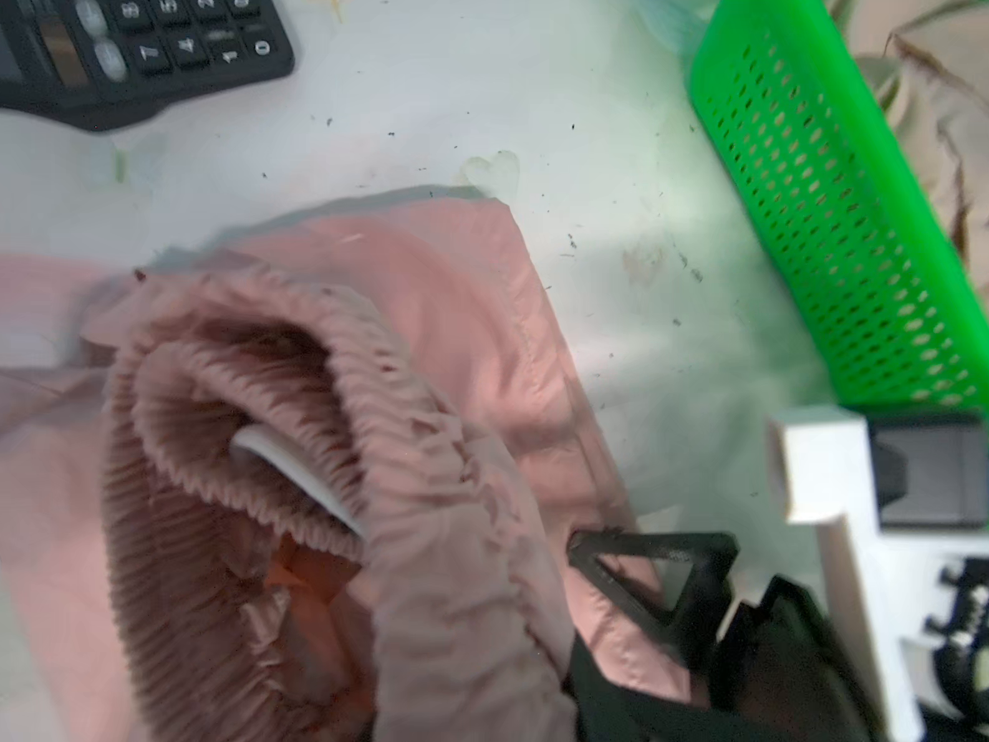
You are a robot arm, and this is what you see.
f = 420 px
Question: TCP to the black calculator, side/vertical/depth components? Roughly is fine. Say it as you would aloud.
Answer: Left eighteen centimetres, up thirteen centimetres, forward eighteen centimetres

